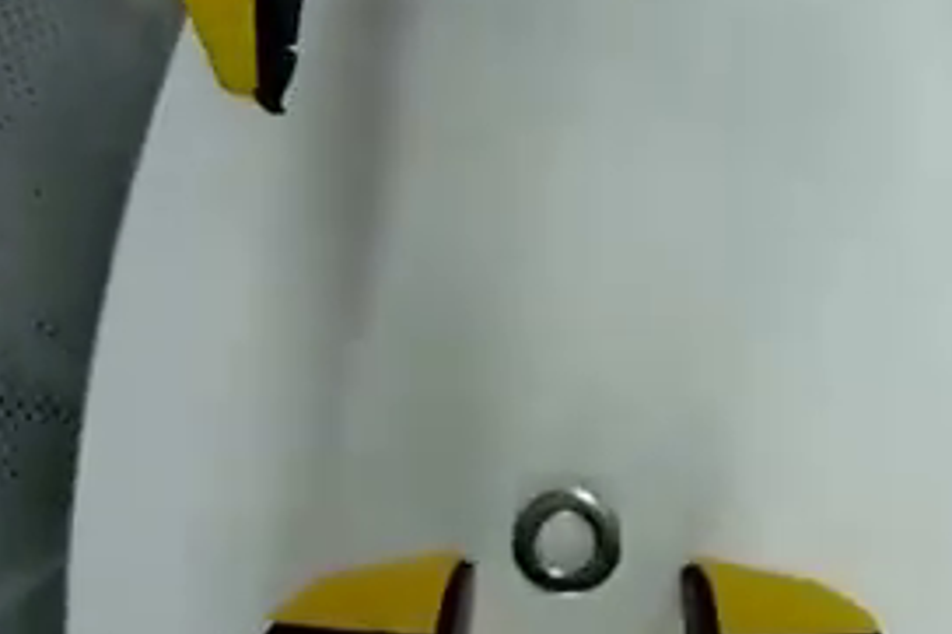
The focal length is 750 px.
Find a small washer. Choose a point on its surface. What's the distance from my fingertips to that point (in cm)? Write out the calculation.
Where the fingertips would meet: at (569, 583), depth ≈ 12.5 cm
Small washer: at (565, 537), depth ≈ 12.6 cm
Forward = object depth − fingertip depth = 12.6 − 12.5 = 0.1 cm
Right of the fingertips ≈ -0.1 cm
Down from the fingertips ≈ -0.9 cm
Total distance = √(forward² + right² + down²) = √(0.1² + (-0.1)² + (-0.9)²) = 0.9 cm
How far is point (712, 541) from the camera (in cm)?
12.4
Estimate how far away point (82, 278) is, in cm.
20.9
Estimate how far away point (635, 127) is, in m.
0.148
